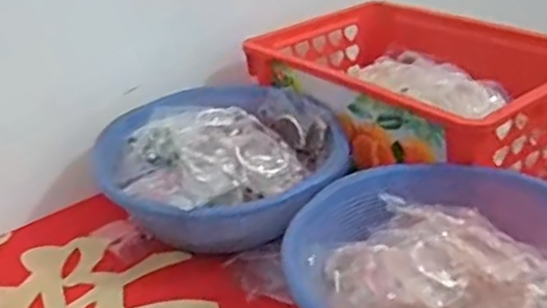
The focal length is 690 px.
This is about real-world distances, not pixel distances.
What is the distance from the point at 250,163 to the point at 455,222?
20.8 centimetres

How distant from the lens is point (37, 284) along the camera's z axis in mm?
701

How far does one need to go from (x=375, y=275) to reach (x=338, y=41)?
1.559 feet

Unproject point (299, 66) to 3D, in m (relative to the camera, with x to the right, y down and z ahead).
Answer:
(0.030, -0.102, 0.812)

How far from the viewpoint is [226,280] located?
0.677m

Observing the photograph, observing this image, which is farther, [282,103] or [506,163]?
[282,103]

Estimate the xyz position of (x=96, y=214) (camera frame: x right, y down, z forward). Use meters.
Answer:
(-0.202, 0.069, 0.787)

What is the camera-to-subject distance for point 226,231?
0.675m

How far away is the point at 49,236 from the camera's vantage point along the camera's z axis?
2.506 ft

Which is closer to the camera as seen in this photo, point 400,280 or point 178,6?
point 400,280

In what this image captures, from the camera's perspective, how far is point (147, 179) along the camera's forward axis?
2.306 feet

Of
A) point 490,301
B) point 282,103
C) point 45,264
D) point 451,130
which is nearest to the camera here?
point 490,301

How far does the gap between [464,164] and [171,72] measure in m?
0.378

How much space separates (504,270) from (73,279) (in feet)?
1.391

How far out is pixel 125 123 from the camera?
2.576ft

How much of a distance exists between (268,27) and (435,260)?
0.359 metres

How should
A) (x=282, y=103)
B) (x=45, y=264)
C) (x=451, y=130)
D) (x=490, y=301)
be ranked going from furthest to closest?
(x=282, y=103)
(x=45, y=264)
(x=451, y=130)
(x=490, y=301)

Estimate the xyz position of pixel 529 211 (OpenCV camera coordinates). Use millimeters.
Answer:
(226, 51, 617)

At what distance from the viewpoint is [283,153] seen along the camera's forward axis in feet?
2.356

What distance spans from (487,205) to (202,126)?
311 millimetres

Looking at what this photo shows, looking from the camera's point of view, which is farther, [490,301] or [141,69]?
[141,69]

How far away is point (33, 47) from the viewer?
0.842 m

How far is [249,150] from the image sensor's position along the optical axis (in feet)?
2.312
